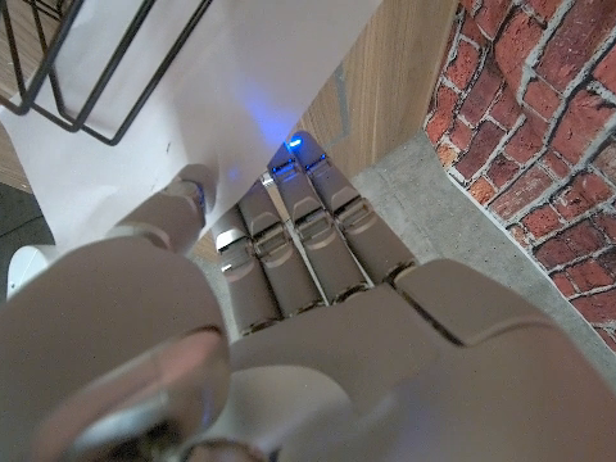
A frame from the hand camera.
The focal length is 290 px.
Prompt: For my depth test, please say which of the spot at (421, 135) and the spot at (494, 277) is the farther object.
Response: The spot at (421, 135), it's more distant.

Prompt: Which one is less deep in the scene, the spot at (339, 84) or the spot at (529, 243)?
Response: Looks like the spot at (339, 84).

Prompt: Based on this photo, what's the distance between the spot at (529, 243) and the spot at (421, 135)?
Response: 15.1 inches

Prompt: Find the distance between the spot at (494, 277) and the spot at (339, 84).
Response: Approximately 22.5 inches.

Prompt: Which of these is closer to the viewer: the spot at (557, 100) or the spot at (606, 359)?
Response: The spot at (557, 100), I think.

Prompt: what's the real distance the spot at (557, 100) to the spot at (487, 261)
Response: Approximately 15.7 inches.

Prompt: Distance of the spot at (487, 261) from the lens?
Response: The camera is 28.5 inches from the spot at (487, 261).

